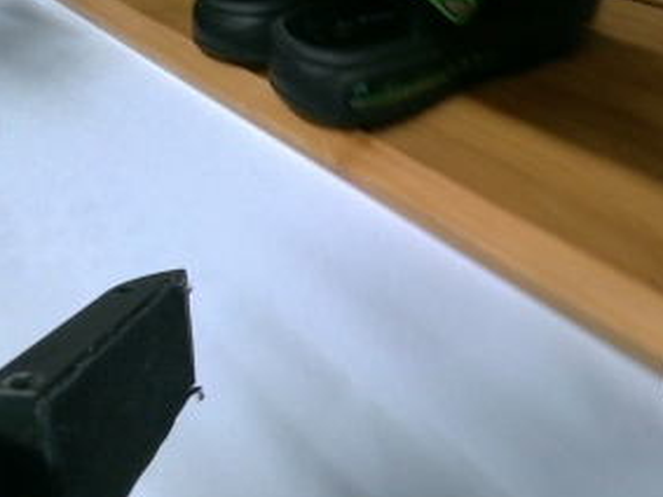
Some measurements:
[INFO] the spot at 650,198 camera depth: 18 cm
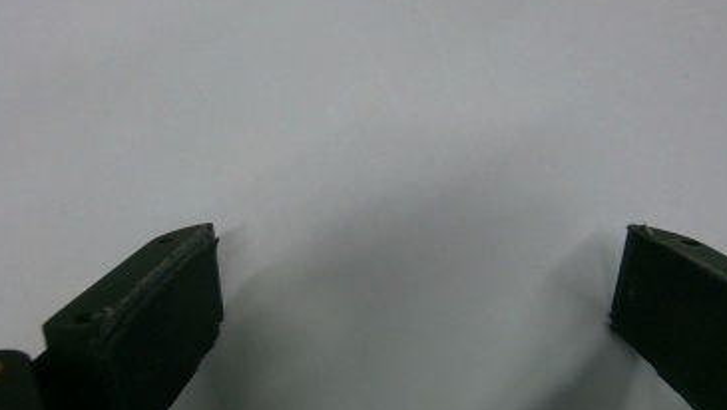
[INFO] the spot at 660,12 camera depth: 15 cm
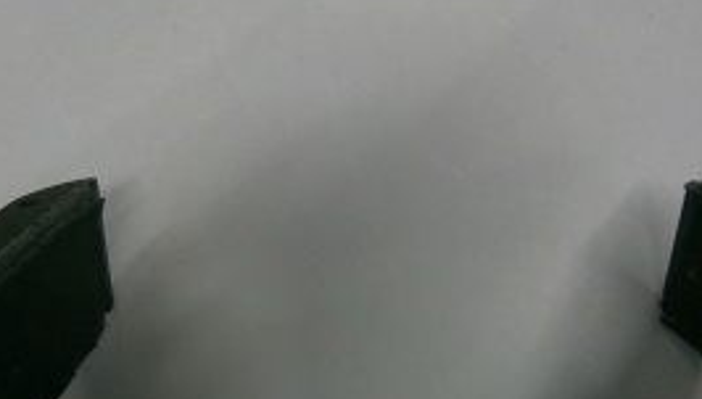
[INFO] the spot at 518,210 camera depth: 11 cm
